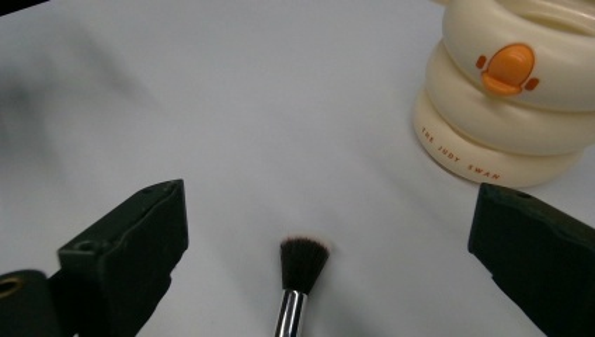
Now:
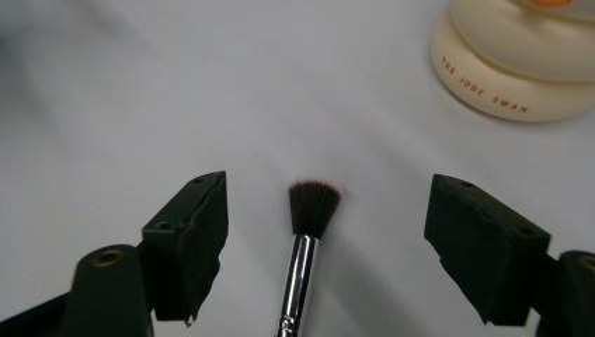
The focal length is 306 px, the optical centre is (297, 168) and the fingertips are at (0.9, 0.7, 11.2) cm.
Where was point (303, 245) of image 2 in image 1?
[291, 301]
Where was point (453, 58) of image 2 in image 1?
[432, 129]
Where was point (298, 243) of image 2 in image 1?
[287, 298]
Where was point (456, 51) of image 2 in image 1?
[434, 123]
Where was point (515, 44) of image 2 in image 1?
[482, 122]
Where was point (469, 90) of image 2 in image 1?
[447, 157]
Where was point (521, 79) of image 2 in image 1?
[491, 150]
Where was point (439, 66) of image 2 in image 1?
[420, 135]
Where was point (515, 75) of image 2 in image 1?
[486, 147]
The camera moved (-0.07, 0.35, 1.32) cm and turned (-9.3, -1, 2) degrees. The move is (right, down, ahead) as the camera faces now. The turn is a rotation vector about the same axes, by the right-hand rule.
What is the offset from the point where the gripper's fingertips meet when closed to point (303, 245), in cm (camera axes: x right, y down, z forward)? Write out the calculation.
Match in image 1: (291, 301)
Lens distortion: small
Corrected for the turn = (291, 301) rotated by (9.3, 1, -2) degrees = (300, 245)
Disparity in x = 300 - 303 = -3 px, too small to triangulate
Depth by eye: about 14.9 cm
Right of the camera = (x - centre x) * depth / focal length = (303 - 297) * 14.9 / 306 = 0.3 cm
Down from the camera = (y - centre y) * depth / focal length = (245 - 168) * 14.9 / 306 = 3.7 cm
Offset = (right, down, depth) - fingertips = (0.3, 3.7, 14.9) - (0.9, 0.7, 11.2) = (-0.6, 3.0, 3.7) cm
Between the fingers? no
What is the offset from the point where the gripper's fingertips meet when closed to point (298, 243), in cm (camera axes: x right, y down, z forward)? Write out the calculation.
Match in image 1: (287, 298)
Lens distortion: small
Corrected for the turn = (287, 298) rotated by (9.3, 1, -2) degrees = (296, 243)
Disparity in x = 296 - 298 = -2 px, too small to triangulate
Depth by eye: about 15.0 cm
Right of the camera = (x - centre x) * depth / focal length = (298 - 297) * 15.0 / 306 = 0.0 cm
Down from the camera = (y - centre y) * depth / focal length = (243 - 168) * 15.0 / 306 = 3.7 cm
Offset = (right, down, depth) - fingertips = (0.0, 3.7, 15.0) - (0.9, 0.7, 11.2) = (-0.9, 3.0, 3.8) cm
Between the fingers? no
